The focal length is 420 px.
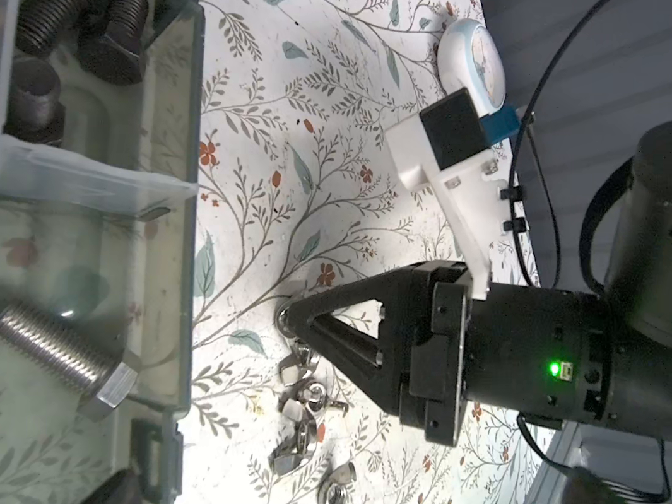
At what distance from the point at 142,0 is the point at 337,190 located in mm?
156

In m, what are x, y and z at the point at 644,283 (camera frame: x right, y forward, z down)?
(0.110, 0.148, 0.011)

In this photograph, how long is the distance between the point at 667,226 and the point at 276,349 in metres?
0.195

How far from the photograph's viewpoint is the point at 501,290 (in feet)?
0.681

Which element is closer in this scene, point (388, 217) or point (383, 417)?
point (383, 417)

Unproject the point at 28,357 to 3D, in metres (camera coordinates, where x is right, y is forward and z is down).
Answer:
(-0.111, 0.159, 0.036)

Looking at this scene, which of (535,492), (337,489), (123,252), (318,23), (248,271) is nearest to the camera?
(123,252)

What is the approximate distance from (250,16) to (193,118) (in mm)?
127

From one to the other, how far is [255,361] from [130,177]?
0.413 feet

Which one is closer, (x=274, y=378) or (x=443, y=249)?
(x=274, y=378)

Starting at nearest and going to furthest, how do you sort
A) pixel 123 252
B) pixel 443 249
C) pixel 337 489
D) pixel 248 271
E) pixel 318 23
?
pixel 123 252 < pixel 248 271 < pixel 337 489 < pixel 318 23 < pixel 443 249

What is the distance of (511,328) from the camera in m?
0.192

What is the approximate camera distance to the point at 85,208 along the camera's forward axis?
185 mm

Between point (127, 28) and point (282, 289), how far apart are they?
0.146 m

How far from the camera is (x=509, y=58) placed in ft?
1.961

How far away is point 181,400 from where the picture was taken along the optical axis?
0.517 ft

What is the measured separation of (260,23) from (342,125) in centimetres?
8.6

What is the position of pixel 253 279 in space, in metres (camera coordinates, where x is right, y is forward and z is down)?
(-0.047, 0.246, 0.015)

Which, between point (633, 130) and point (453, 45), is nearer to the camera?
point (453, 45)

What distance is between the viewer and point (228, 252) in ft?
0.776

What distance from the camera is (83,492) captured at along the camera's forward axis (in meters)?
0.174

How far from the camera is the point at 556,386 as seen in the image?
0.182 meters

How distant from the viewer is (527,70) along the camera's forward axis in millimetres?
586
